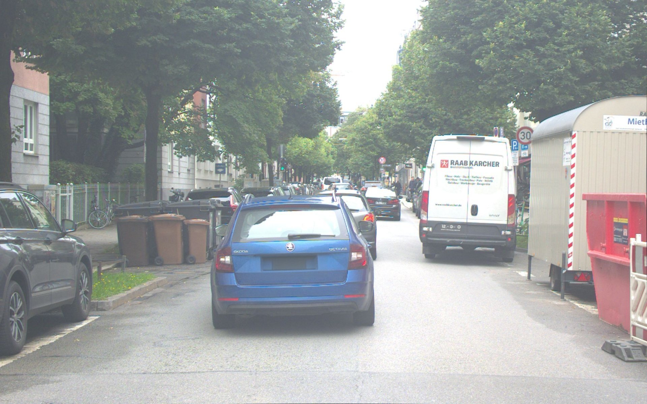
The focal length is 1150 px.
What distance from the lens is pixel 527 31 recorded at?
28.1m

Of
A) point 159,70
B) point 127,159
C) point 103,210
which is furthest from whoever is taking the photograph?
point 127,159

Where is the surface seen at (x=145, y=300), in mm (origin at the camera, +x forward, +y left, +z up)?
(16023, 2435, -1411)

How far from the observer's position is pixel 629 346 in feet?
35.6

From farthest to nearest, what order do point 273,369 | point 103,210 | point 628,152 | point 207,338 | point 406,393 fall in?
point 103,210 → point 628,152 → point 207,338 → point 273,369 → point 406,393

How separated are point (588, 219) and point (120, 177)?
32588 mm

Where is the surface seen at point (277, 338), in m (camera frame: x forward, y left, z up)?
(11.66, 0.44, -1.41)

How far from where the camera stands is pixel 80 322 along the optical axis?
13528 millimetres

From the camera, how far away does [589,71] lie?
2820cm

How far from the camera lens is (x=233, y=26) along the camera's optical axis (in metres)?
25.0

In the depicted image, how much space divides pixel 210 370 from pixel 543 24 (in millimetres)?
21091

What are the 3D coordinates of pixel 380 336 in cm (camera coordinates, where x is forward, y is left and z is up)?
(1184, -61, -142)

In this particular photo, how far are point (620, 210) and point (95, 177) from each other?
30.4m

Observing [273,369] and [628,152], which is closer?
[273,369]

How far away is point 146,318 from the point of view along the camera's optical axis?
13731 millimetres

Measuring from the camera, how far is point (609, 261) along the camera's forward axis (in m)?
13.9

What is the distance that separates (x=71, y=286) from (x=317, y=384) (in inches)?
180

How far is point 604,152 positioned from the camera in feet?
52.9

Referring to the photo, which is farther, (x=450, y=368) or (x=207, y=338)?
(x=207, y=338)

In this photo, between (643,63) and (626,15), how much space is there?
151 centimetres

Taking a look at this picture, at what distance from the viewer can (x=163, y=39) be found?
2487cm

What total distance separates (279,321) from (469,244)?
1431cm

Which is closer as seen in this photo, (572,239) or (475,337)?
(475,337)
